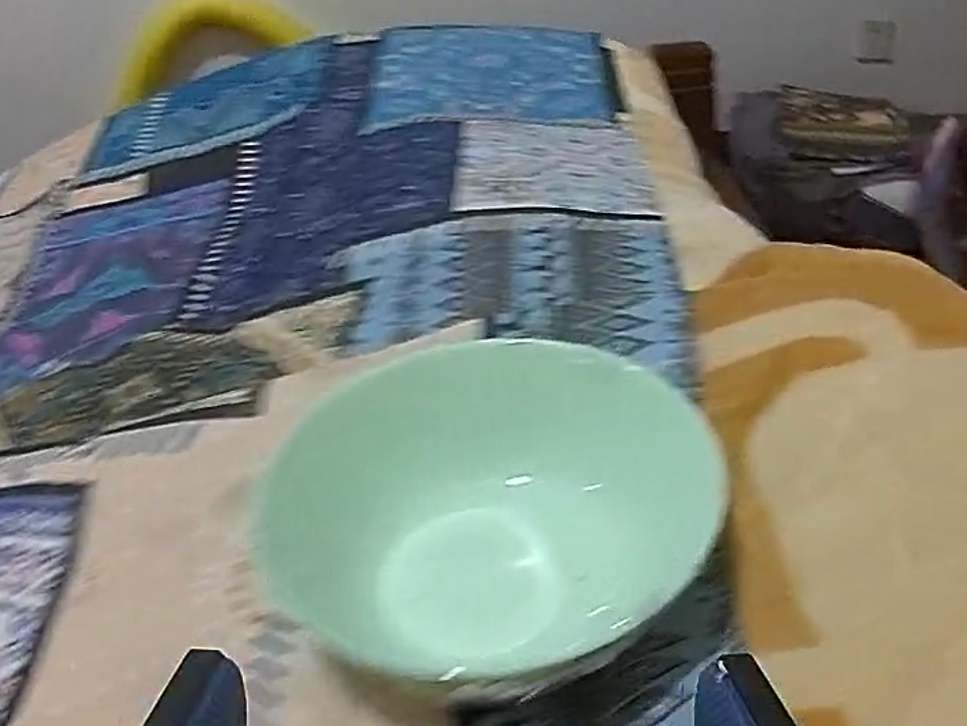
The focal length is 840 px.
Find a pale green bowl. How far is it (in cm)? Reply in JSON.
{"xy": [495, 514], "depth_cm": 29.2}
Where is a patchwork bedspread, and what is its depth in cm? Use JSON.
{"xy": [351, 201], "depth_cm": 52.0}
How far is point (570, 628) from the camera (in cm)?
24.9
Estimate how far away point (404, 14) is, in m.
1.281
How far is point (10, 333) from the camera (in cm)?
56.8
